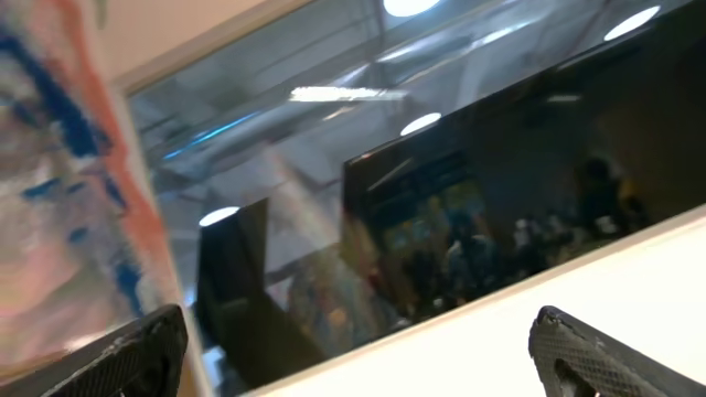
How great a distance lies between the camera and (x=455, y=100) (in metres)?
0.838

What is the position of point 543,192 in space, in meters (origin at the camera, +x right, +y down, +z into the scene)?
(0.414, -0.014, 0.785)

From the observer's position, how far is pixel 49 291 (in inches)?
23.64

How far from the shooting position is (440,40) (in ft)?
2.824

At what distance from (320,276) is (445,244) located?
300 millimetres

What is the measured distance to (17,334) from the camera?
1.753 ft

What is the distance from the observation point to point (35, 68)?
2.573 feet

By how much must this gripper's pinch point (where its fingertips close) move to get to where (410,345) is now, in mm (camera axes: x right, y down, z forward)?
(123, 287, 686)

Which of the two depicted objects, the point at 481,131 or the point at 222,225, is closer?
the point at 481,131

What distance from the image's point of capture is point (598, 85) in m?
0.787

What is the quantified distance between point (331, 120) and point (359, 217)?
0.819ft

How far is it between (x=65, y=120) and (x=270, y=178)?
1.532ft

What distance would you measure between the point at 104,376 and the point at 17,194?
2.601ft

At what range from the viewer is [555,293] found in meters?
0.743

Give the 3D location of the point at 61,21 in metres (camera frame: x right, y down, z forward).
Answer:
(-0.756, -0.456, 0.911)

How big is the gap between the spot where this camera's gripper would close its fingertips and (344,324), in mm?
779

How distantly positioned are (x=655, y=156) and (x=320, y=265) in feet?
2.529

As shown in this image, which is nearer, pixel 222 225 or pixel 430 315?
pixel 430 315

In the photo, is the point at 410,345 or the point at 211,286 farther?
the point at 211,286

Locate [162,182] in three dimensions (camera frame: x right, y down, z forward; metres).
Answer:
(-0.513, -0.044, 0.949)

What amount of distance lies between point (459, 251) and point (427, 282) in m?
0.100

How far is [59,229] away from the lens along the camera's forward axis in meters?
0.668

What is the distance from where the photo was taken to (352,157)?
2.842 feet

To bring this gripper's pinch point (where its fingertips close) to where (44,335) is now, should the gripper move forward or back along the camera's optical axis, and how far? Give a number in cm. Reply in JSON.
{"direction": "forward", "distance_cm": 47.0}

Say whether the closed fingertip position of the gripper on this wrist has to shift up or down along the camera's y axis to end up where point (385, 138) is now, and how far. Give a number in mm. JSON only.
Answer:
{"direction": "up", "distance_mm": 178}
